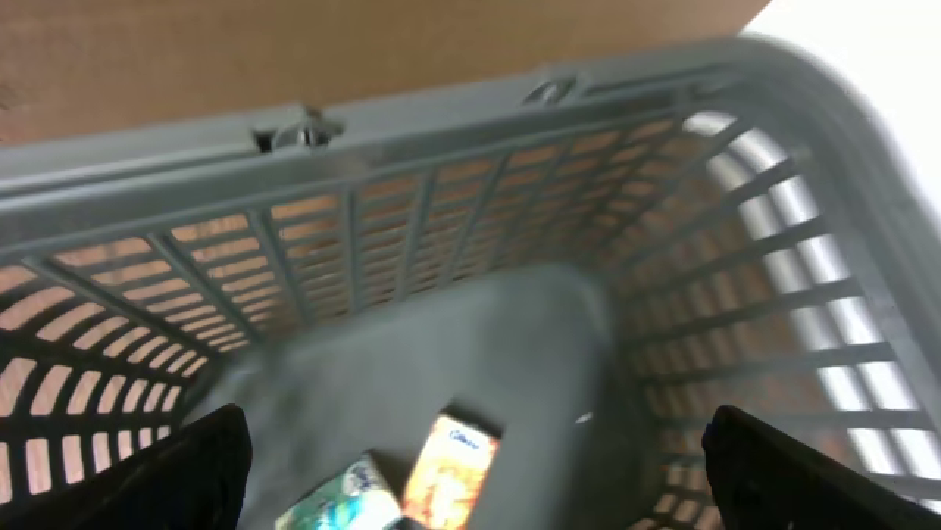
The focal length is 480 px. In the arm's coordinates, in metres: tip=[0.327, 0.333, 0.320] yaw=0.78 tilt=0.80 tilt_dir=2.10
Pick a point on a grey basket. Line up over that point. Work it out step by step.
Grey basket: at (681, 168)
Where the gripper would land: (373, 423)
Gap right in the picture ≈ 0.167 m
Gap up in the picture ≈ 0.154 m
Picture right, in the arm's axes = (cos(yaw), sin(yaw)) = (cos(0.78), sin(0.78)) = (0.711, 0.703)
Picture up, in the arm's axes = (-sin(yaw), cos(yaw)) = (-0.703, 0.711)
Move = gap right × picture right + gap up × picture up = 0.167 × (0.711, 0.703) + 0.154 × (-0.703, 0.711) = (0.010, 0.227) m
Goal = tip + move = (0.327, 0.333) + (0.010, 0.227) = (0.337, 0.560) m
Distance to move = √(0.010² + 0.227²) = 0.227 m
Lined up already (within 0.02 m)? 0.227 ≥ 0.02, so no
